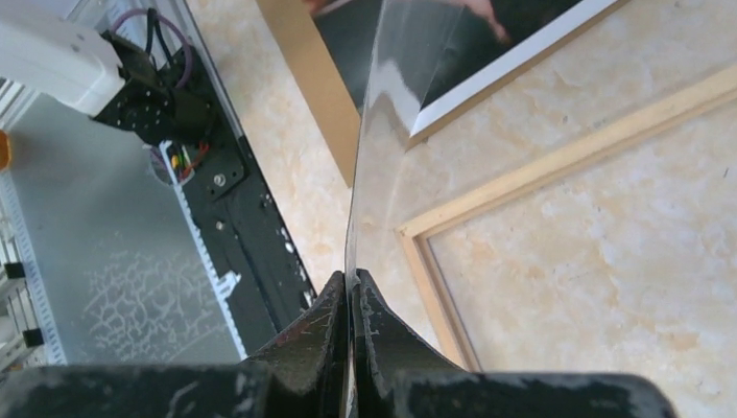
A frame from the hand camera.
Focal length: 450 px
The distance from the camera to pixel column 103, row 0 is 652 mm.
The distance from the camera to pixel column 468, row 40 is 406 mm.
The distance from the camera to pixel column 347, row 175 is 465 mm.
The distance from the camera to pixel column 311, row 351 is 82 mm.
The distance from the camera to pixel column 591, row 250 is 360 mm.
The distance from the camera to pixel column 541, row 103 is 380 mm.
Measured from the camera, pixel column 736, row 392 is 317 mm away.
